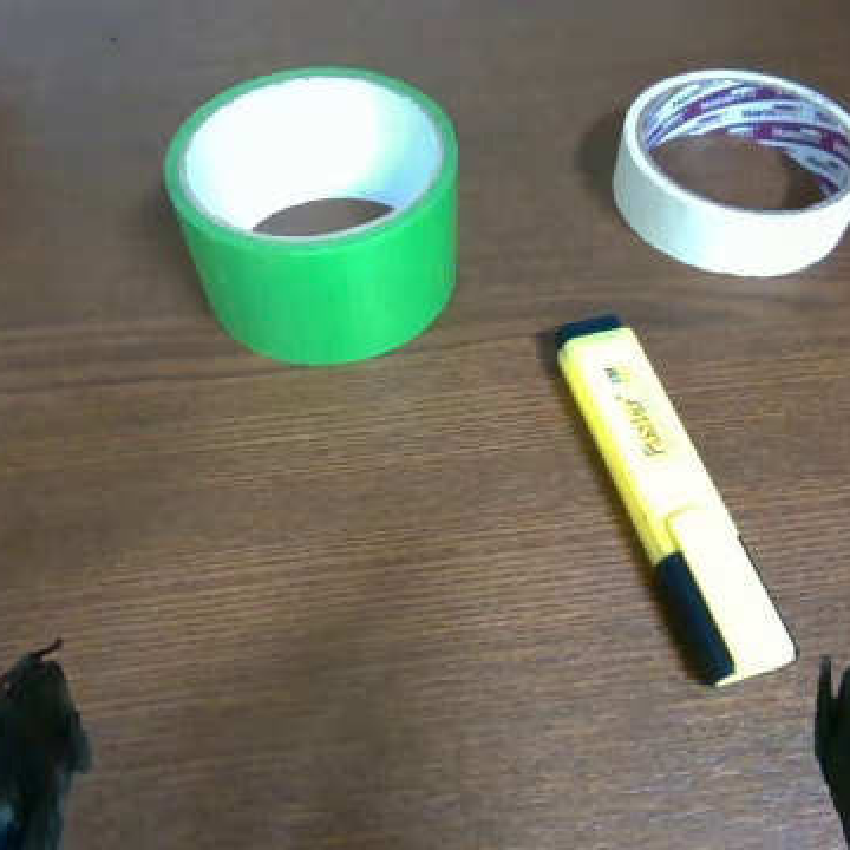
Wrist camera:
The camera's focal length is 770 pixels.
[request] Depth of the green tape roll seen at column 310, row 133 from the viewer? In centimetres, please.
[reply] 27.2 centimetres.
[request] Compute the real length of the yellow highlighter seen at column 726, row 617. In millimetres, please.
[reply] 115 millimetres.
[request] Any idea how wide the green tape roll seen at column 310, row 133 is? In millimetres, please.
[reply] 81 millimetres.
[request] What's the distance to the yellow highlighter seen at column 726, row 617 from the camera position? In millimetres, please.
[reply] 189 millimetres.
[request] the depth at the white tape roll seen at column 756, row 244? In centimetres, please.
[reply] 26.3 centimetres.
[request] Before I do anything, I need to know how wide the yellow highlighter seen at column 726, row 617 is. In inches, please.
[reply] 1.0 inches.
